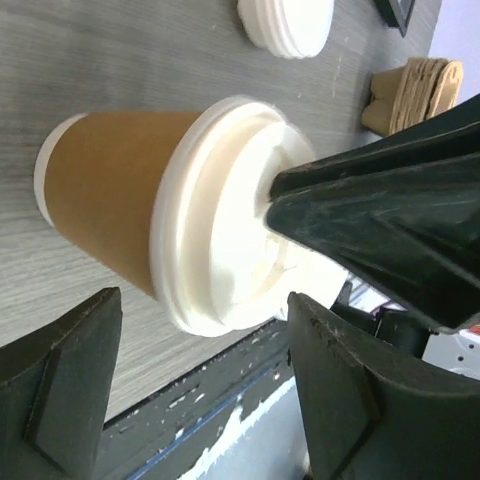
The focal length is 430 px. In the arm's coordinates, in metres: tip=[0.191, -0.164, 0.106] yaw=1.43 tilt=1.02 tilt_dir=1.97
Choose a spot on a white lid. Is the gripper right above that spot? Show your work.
White lid: at (229, 269)
Going straight down, the gripper lands at: (202, 294)
Error right in the image ≈ 0.007 m
Error up in the image ≈ 0.009 m
Image right, in the arm's axes = (cos(yaw), sin(yaw)) = (cos(1.43), sin(1.43)) = (0.140, 0.990)
Image up, in the arm's axes = (-sin(yaw), cos(yaw)) = (-0.990, 0.140)
Move = error right × image right + error up × image up = 0.007 × (0.140, 0.990) + 0.009 × (-0.990, 0.140) = (-0.008, 0.008) m
New position = tip + move = (0.191, -0.164) + (-0.008, 0.008) = (0.183, -0.156) m
Distance to move = √((-0.008)² + 0.008²) = 0.011 m
Lined up (within 0.02 m)? 0.011 < 0.02, so yes
